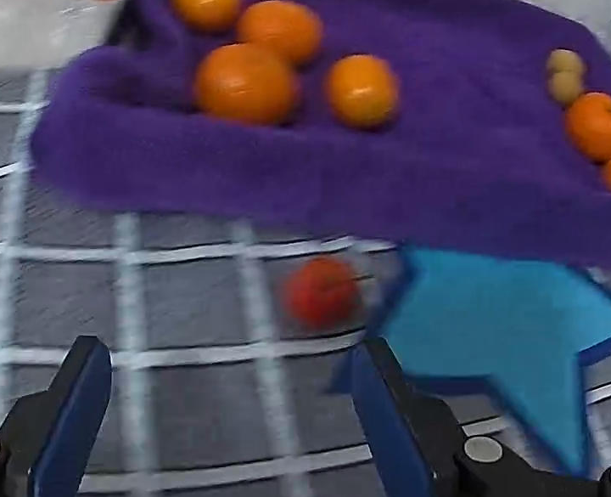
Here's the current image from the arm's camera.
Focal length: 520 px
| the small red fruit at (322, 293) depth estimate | 16.4 centimeters |
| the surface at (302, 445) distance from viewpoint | 14.8 centimeters |
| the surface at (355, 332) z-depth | 17.6 centimeters |
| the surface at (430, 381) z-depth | 17.1 centimeters |
